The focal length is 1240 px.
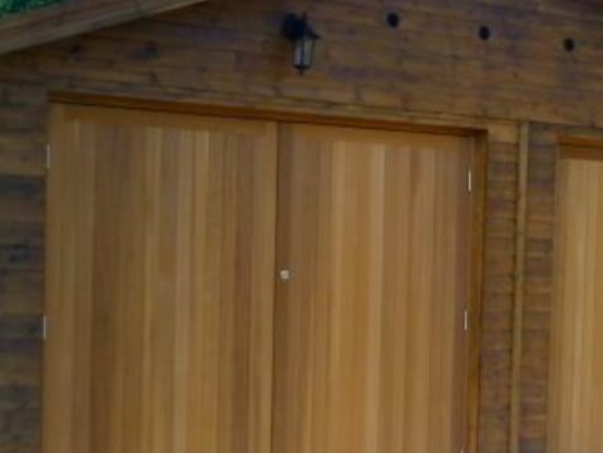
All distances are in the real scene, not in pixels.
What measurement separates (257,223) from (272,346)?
0.71 meters

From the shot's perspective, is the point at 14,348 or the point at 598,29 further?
the point at 598,29

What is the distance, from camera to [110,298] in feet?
21.8

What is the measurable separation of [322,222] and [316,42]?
1036 mm

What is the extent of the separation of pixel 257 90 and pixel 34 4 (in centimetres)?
1648

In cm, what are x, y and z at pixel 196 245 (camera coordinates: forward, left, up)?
(688, 58, -10)

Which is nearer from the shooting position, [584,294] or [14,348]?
[14,348]

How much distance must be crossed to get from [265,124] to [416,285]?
139cm

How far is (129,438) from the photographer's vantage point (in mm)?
6643

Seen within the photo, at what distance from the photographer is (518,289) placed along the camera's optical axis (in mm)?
7757

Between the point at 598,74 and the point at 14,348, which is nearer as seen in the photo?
the point at 14,348

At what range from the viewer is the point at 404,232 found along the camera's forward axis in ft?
24.7

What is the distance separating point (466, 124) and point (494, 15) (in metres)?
0.71

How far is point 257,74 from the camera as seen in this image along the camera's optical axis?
22.7ft

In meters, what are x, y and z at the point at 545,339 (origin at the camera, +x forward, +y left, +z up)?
(7.91, -1.57, -0.73)

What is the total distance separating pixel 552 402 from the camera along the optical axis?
8.02 m

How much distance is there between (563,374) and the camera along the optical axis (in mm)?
8078

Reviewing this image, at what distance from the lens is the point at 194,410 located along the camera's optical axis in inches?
269

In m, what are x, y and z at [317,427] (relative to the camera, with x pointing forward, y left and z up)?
(7.20, -0.09, -1.17)

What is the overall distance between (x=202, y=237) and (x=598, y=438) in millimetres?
3177

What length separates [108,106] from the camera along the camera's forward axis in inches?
261
